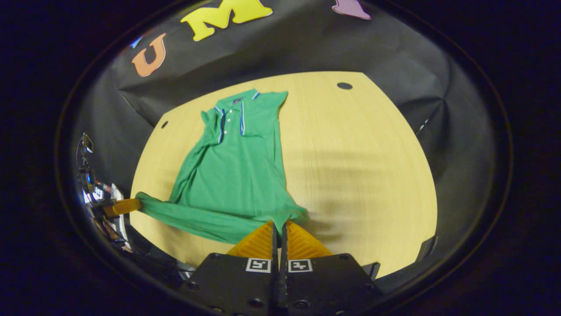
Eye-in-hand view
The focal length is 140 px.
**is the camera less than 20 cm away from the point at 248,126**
no

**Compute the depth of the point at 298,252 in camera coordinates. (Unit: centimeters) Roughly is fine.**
8 cm

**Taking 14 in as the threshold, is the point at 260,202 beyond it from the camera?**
no

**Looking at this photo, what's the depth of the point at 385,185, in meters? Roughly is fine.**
0.21 m

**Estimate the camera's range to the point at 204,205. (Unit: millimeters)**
262 mm

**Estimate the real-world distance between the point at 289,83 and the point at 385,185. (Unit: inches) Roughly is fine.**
18 in

